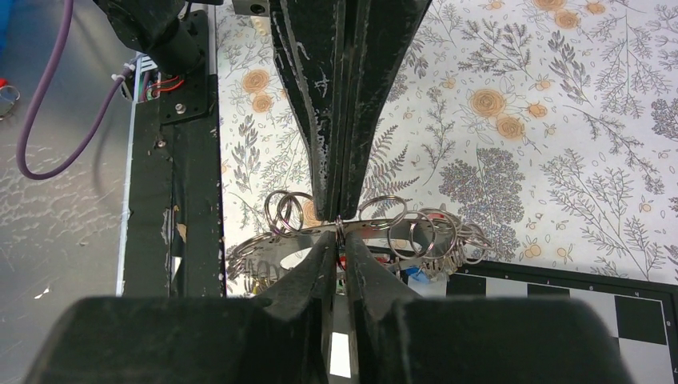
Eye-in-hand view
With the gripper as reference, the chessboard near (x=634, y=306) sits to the right.
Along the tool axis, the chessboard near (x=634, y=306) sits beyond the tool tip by 0.035 meters.
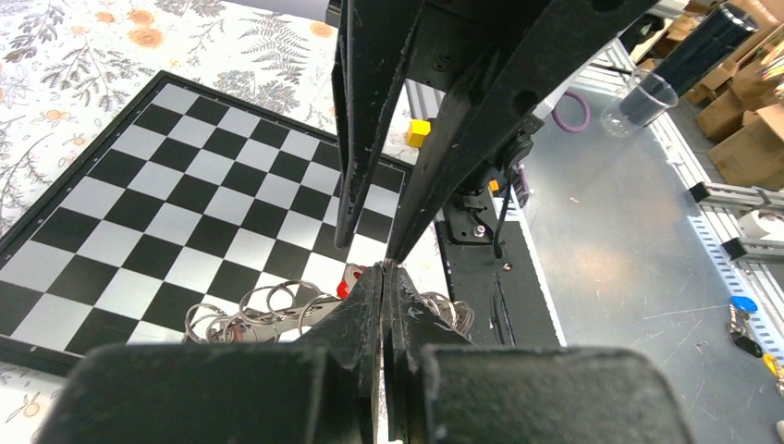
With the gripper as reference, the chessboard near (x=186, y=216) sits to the left.
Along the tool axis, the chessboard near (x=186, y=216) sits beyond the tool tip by 0.160 meters.
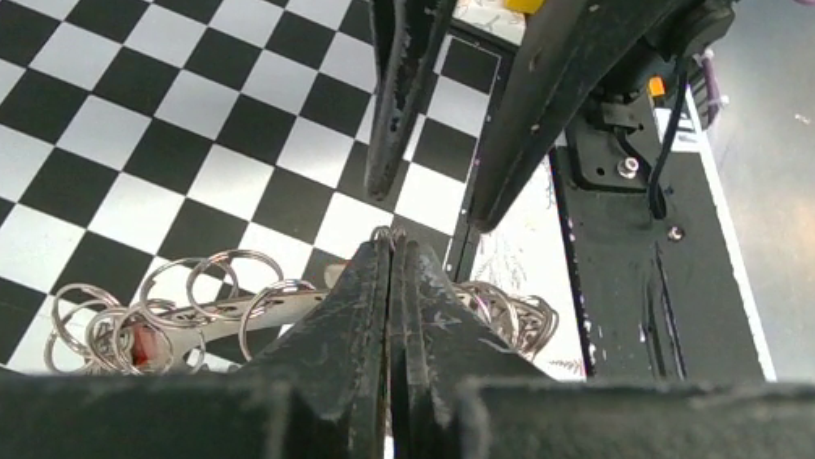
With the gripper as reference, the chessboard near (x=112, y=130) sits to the left.
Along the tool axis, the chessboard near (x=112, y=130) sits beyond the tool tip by 0.172 meters.
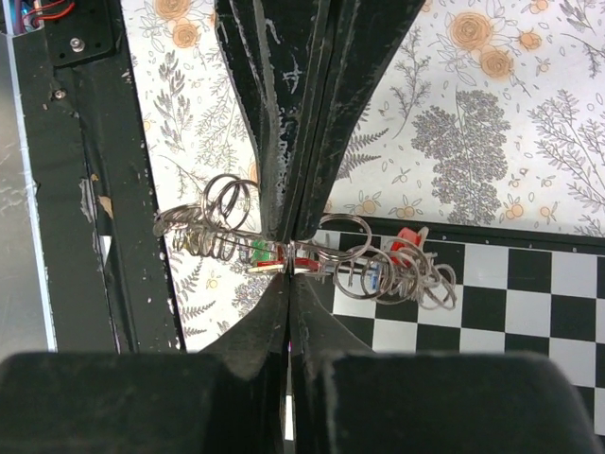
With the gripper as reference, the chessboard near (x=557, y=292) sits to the right.
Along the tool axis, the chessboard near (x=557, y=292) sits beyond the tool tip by 0.095 meters.
